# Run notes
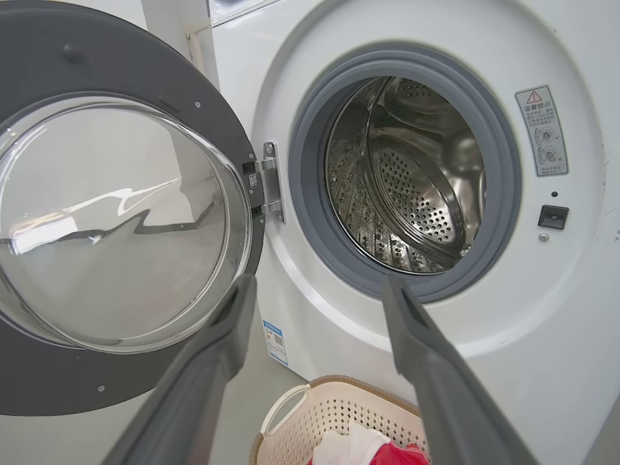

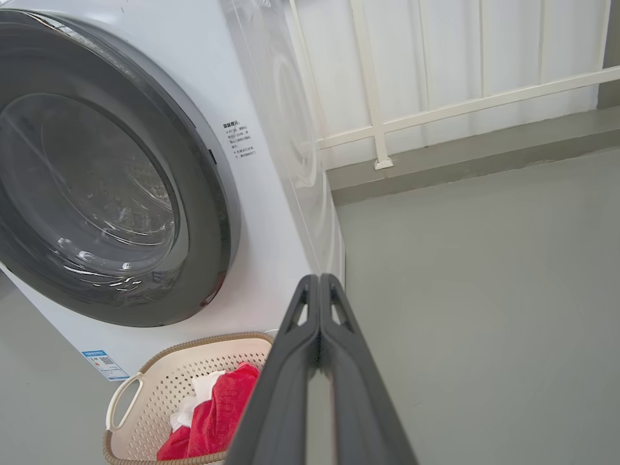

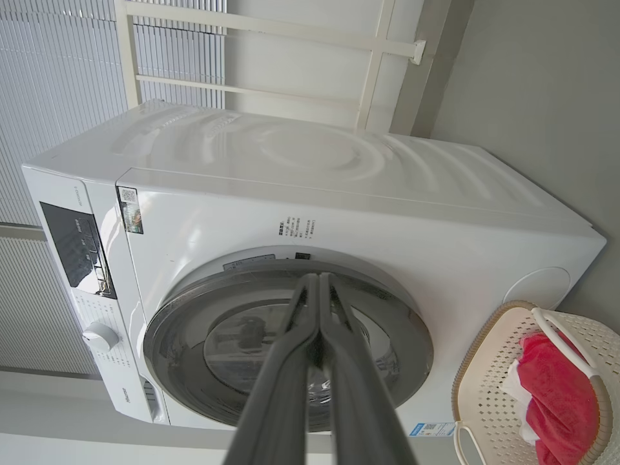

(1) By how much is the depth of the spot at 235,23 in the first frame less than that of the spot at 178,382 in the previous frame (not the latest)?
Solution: 150 mm
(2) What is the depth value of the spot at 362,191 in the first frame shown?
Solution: About 740 mm
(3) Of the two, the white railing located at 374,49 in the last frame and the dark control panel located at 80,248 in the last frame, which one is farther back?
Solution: The white railing
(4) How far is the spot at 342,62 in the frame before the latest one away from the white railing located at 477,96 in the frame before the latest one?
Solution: About 530 mm
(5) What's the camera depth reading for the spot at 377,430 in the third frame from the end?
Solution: About 519 mm
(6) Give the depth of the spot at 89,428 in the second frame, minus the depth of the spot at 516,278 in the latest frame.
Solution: 206 mm
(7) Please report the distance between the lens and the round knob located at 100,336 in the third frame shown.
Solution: About 538 mm
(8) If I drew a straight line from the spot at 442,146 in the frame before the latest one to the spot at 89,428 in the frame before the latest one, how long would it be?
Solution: About 1465 mm
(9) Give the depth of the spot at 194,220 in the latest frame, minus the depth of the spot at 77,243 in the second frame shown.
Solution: -152 mm
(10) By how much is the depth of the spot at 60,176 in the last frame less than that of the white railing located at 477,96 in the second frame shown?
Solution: 797 mm
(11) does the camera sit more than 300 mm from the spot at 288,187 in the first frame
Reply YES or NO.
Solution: YES
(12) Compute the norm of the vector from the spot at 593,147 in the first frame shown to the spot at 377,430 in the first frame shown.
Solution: About 495 mm
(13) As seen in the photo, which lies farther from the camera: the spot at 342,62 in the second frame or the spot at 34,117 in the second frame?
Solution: The spot at 342,62 in the second frame
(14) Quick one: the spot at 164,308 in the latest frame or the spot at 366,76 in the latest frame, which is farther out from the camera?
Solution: The spot at 366,76 in the latest frame
